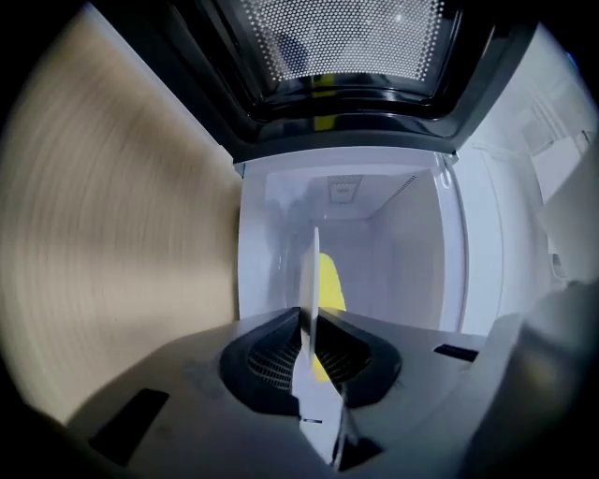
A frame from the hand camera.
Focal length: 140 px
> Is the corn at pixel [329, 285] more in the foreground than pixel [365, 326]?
no
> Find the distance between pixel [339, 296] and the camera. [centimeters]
12.8 centimeters
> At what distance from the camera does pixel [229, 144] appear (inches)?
4.2 inches
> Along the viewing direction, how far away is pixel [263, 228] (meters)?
0.132 meters
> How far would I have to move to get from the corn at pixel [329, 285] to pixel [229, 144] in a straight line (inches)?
6.4 inches
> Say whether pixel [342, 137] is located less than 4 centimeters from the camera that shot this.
no
